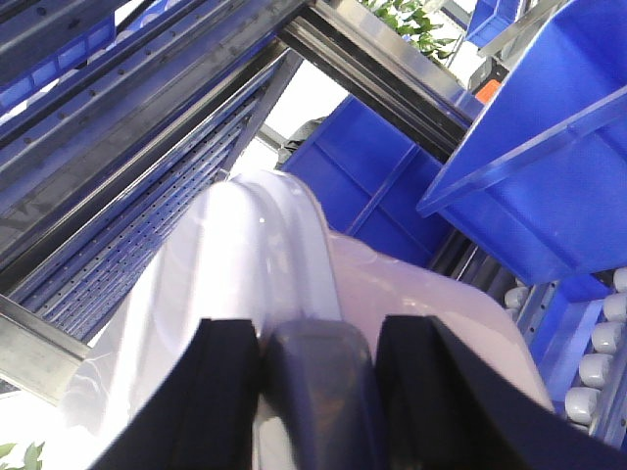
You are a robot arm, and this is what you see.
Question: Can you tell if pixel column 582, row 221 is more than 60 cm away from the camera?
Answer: no

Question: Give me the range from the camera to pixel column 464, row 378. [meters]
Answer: approx. 0.083 m

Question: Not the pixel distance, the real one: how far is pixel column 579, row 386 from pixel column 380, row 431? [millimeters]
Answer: approx. 417 mm

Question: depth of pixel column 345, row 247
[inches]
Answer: approx. 6.3 in

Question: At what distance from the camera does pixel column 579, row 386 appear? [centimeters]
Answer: approx. 43.0 cm

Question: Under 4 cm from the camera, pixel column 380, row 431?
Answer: no

